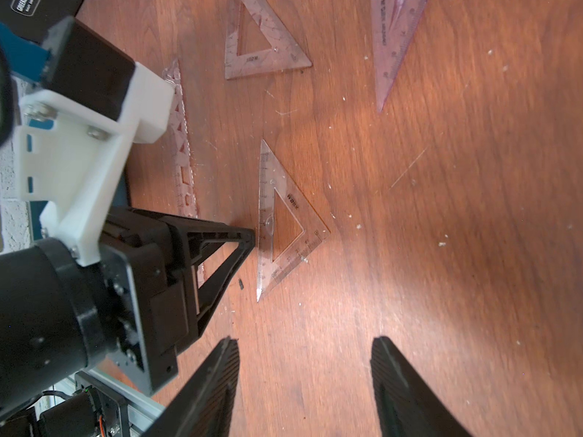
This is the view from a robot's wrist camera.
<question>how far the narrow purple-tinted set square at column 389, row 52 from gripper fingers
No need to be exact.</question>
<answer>0.14 m</answer>
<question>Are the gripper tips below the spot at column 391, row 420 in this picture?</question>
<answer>no</answer>
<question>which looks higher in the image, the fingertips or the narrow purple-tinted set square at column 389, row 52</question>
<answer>the narrow purple-tinted set square at column 389, row 52</answer>
